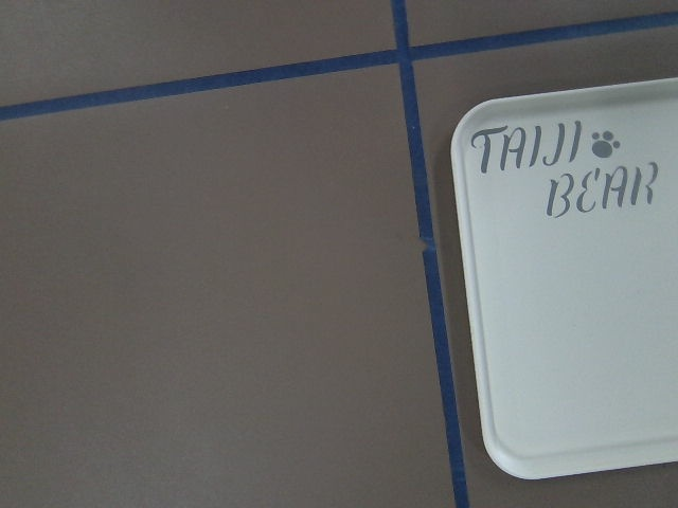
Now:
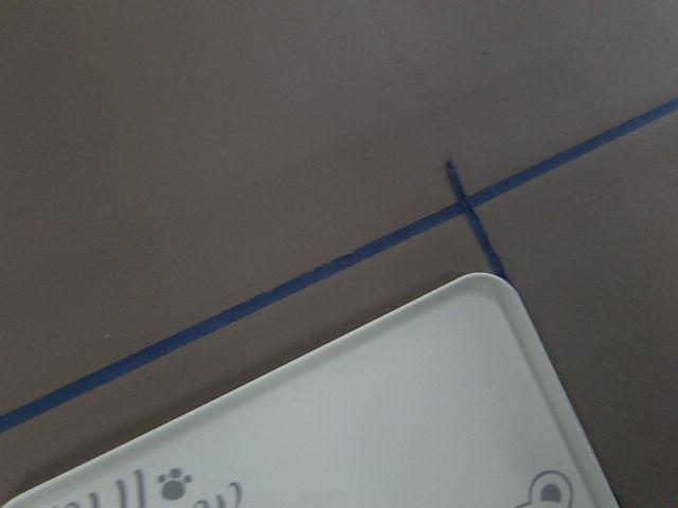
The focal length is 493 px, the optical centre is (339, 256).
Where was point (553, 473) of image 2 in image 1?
out of view
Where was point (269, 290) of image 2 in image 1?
out of view
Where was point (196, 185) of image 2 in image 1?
out of view
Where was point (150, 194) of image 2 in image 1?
out of view
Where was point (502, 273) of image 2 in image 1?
out of view
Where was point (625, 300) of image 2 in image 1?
out of view
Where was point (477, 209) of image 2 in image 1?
out of view
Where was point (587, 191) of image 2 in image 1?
out of view
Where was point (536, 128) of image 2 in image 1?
out of view
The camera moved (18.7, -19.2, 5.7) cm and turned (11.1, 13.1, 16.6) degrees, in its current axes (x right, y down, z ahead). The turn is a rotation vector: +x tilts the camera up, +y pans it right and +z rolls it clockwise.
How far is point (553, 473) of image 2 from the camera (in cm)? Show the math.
Match in image 1: out of view, so can't triangulate
Depth ≈ 36.3 cm
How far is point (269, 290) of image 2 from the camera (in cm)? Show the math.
Match in image 1: out of view, so can't triangulate
Depth ≈ 35.4 cm
